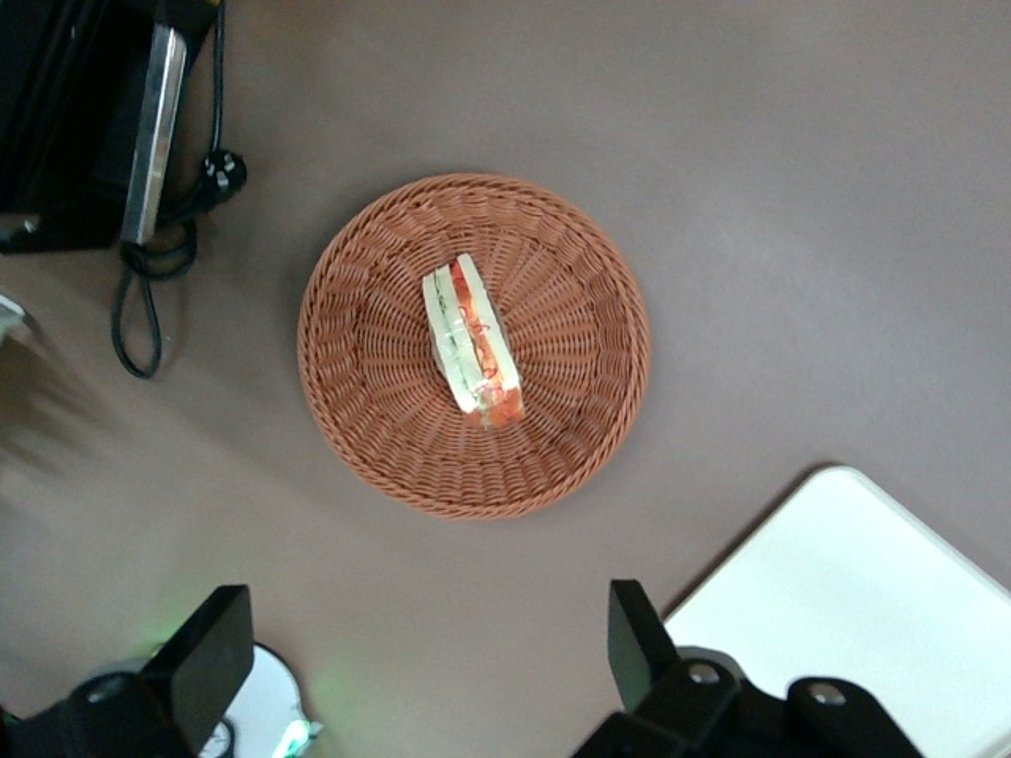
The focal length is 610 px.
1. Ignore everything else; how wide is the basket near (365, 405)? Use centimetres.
29.3 centimetres
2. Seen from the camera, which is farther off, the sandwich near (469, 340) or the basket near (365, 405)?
The basket
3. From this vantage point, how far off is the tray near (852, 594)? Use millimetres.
607 millimetres
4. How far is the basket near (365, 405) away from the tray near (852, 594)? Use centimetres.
51.2 centimetres
